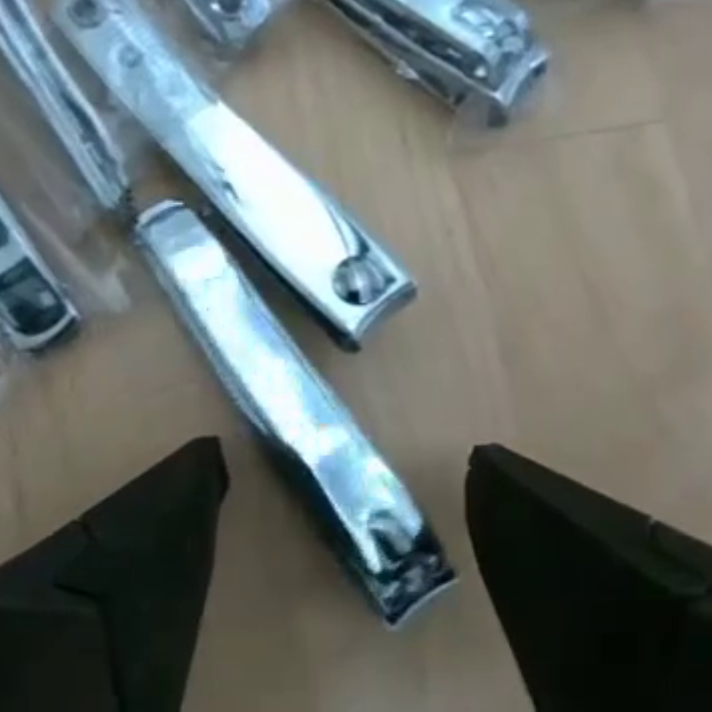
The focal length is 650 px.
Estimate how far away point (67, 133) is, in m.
0.102
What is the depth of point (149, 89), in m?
0.103
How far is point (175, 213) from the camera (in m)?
0.100
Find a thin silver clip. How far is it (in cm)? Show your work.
Location: (380, 532)
Edge pixels: (159, 204), (426, 602)
Size in pixels = √((426 - 159)² + (602 - 204)²) = 479 px
True size ≈ 7.3 cm
Distance = focal length · true size / size in pixels = 650 · 7.3 / 479 = 9.9 cm
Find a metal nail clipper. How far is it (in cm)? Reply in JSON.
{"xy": [303, 233], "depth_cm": 9.8}
